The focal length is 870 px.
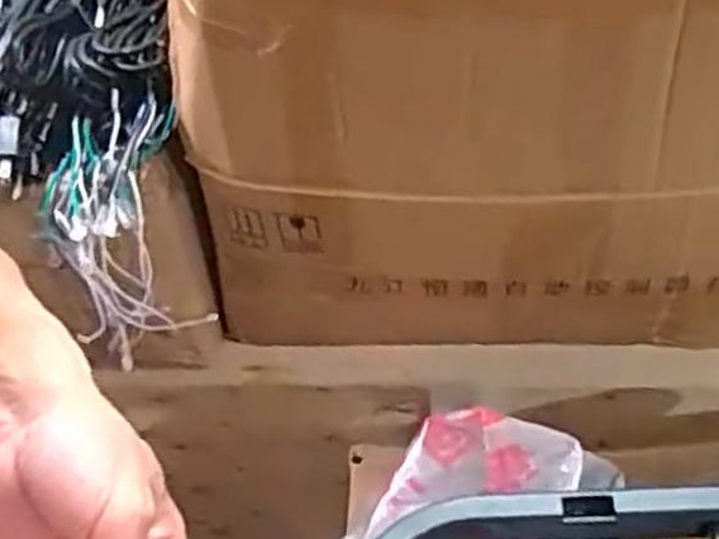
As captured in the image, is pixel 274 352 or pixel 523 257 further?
pixel 274 352

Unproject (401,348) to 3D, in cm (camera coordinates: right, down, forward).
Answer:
(4.4, 7.5, 88.1)

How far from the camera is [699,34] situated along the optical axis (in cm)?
53.1

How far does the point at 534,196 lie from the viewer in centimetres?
65.1

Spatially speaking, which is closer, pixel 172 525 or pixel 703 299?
pixel 172 525

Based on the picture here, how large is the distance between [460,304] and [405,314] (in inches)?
2.13

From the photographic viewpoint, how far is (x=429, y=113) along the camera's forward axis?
0.61 metres

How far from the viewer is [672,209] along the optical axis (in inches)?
25.92

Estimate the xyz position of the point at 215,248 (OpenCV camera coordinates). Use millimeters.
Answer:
(-121, -21, 768)

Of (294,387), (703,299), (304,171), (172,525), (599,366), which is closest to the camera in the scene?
(172,525)

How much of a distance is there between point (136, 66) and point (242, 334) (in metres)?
0.30

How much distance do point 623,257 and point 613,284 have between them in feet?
0.13

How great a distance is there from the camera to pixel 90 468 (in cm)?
39.9

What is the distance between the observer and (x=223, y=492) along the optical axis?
3.724 feet

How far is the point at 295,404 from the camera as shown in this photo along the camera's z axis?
998 mm

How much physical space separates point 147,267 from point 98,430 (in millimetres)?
343

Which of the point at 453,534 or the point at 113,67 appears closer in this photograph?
the point at 453,534

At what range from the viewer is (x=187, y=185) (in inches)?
29.00

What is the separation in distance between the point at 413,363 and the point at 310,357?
0.341 ft

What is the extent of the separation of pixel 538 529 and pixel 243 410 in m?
0.60

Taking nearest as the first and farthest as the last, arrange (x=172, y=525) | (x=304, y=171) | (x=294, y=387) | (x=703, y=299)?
(x=172, y=525) → (x=304, y=171) → (x=703, y=299) → (x=294, y=387)

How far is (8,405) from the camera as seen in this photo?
40.7 cm

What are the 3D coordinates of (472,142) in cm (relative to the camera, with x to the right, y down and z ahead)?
(8.3, -9.4, 62.5)
